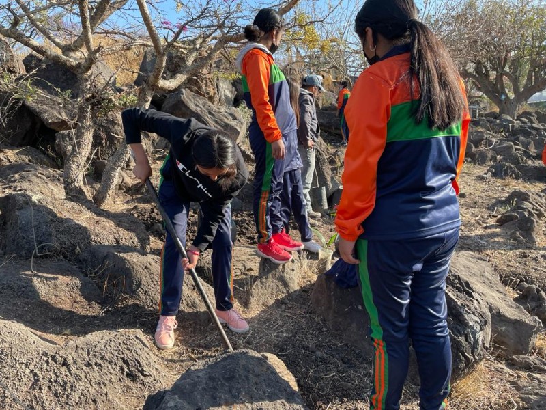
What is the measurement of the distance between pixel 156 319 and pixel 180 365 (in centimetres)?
46

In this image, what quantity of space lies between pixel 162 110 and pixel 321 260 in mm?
4267

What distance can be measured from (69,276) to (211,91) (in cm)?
650

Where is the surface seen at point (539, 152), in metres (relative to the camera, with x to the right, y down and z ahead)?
(6.84, -1.34, 12.45)

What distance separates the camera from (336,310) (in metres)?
3.12

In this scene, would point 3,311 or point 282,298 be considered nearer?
point 3,311

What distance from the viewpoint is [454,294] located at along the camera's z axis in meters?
2.90

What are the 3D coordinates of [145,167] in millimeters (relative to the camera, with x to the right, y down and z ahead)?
(-816, -242, 3092)

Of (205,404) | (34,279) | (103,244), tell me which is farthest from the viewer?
(103,244)

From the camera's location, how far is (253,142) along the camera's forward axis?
12.0 ft

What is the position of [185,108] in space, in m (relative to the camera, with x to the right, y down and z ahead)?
(-1.28, -1.42, 7.15)

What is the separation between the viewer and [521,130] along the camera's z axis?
51.6 ft

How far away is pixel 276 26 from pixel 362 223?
226cm

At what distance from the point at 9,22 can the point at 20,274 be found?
2.47 m

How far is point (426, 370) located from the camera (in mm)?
2113

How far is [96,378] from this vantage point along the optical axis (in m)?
2.34

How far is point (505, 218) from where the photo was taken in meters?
6.20

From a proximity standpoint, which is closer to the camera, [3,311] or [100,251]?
[3,311]

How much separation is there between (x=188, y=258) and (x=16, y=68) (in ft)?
15.3

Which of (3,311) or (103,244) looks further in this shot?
(103,244)

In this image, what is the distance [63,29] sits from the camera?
445cm

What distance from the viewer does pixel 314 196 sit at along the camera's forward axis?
243 inches

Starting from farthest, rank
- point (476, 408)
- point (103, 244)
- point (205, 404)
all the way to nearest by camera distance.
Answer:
1. point (103, 244)
2. point (476, 408)
3. point (205, 404)
